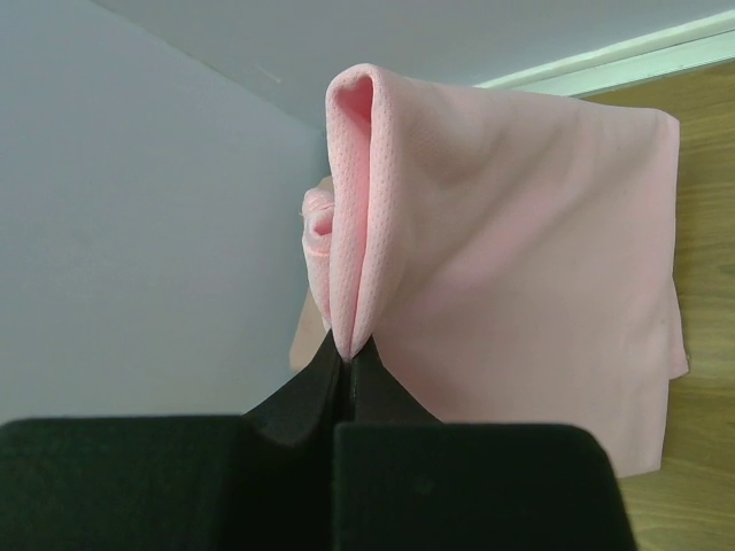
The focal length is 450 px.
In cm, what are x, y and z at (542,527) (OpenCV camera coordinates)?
(1.1, 1.6, 2.9)

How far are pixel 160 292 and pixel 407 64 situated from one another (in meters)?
0.309

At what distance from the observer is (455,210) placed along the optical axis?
0.515 ft

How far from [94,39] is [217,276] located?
0.746ft

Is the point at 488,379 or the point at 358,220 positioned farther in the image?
the point at 488,379

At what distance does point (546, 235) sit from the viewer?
193 mm

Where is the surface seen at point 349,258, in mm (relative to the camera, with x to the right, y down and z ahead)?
(-5, -6, 115)

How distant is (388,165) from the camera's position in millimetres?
112

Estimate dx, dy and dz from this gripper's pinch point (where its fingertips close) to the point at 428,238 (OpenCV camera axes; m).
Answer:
(0.026, -0.033, 0.002)

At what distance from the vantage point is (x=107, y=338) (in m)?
0.381

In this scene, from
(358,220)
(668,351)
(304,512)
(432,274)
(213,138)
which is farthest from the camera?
(213,138)

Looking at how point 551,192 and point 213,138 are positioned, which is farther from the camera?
point 213,138

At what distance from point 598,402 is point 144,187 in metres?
0.394

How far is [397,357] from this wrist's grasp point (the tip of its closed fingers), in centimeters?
1.8

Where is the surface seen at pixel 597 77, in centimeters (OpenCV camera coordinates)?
(18.0, -16.1, 35.2)

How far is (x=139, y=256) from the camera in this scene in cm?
40.1

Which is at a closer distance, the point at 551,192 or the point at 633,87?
the point at 551,192

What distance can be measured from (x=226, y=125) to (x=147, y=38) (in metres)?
0.100

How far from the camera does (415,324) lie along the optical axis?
15.8 cm

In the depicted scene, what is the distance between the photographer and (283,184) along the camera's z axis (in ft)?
1.708

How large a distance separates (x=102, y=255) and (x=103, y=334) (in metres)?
0.067

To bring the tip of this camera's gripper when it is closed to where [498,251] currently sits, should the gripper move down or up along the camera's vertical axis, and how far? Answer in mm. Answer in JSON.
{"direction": "up", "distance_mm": 30}

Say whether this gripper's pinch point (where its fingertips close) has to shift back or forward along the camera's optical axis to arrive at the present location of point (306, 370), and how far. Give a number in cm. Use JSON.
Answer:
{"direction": "back", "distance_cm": 4.4}

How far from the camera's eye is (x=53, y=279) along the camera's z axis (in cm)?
35.1

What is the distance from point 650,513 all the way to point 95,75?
1.723 ft

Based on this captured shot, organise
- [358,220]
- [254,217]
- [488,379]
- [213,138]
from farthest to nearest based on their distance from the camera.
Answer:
[254,217], [213,138], [488,379], [358,220]

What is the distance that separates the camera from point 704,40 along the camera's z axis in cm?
30.7
